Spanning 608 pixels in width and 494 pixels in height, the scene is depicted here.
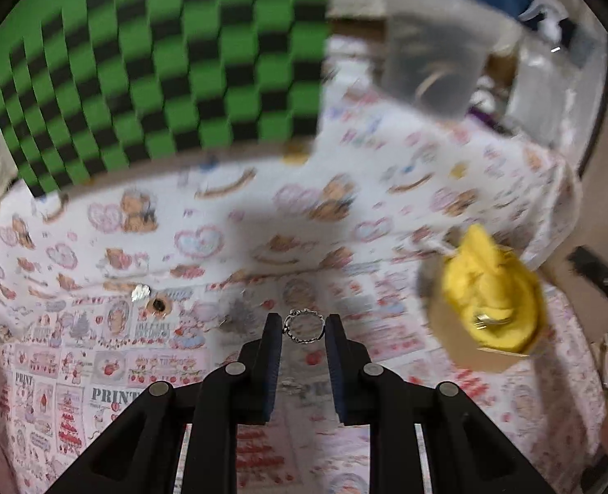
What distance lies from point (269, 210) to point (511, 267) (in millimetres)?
257

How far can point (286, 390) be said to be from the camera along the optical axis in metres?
0.16

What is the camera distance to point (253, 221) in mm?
178

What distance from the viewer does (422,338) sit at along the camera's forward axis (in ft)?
0.63

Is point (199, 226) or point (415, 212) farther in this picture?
point (415, 212)

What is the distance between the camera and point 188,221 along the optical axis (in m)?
0.16

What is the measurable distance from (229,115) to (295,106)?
0.101 feet

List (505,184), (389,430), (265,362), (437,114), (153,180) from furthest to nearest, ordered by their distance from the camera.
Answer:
(505,184) → (437,114) → (153,180) → (265,362) → (389,430)

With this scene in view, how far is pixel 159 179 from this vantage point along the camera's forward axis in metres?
0.14

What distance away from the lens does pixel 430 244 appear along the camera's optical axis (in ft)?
0.83

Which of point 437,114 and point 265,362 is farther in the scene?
point 437,114

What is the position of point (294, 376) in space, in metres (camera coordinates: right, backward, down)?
(-0.007, -0.171, 0.096)

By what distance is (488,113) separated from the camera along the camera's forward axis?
0.650 ft

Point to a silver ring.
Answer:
[304,331]

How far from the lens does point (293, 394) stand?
0.16m

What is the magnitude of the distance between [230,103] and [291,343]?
0.559 ft

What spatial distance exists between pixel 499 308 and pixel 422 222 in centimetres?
12.0

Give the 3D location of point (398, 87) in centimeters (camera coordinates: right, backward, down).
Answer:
(8.2, -17.7, -13.9)
